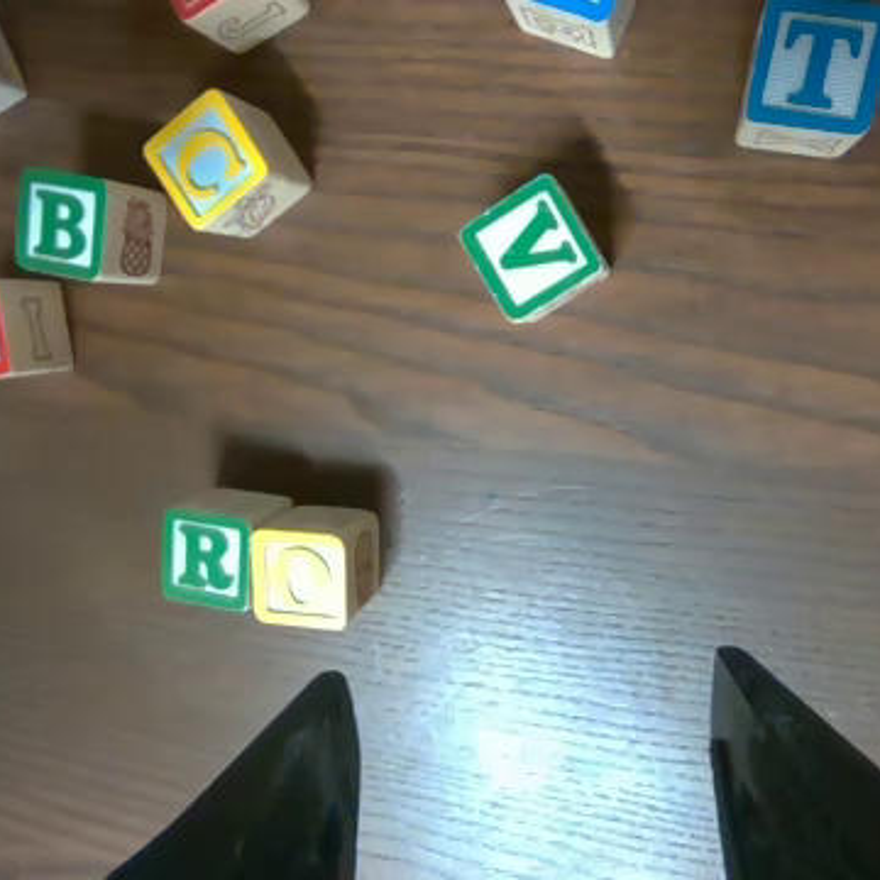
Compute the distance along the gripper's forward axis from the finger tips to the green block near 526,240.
14.2 centimetres.
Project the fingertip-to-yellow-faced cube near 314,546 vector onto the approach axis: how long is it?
12.9 centimetres.
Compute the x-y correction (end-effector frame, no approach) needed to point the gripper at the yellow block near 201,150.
Left 8.9 centimetres, up 5.2 centimetres.
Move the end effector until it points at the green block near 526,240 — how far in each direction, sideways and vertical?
Right 0.3 centimetres, up 3.1 centimetres.
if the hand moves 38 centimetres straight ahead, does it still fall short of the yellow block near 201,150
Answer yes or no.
No.
